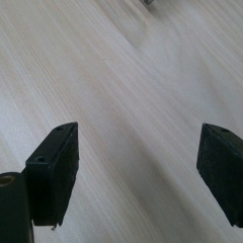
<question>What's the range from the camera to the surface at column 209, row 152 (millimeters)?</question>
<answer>Maybe 90 mm.</answer>
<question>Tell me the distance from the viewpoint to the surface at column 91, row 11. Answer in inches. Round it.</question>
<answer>It's roughly 7 in from the lens.</answer>
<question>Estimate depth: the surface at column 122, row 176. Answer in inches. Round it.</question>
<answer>The surface at column 122, row 176 sits about 6 in away.</answer>
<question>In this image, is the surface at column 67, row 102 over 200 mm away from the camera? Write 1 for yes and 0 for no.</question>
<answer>0</answer>
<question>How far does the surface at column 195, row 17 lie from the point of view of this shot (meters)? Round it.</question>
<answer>It's about 0.17 m away.</answer>
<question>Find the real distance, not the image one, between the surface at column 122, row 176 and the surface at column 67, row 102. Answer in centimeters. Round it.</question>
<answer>About 7 cm, straight-line.</answer>
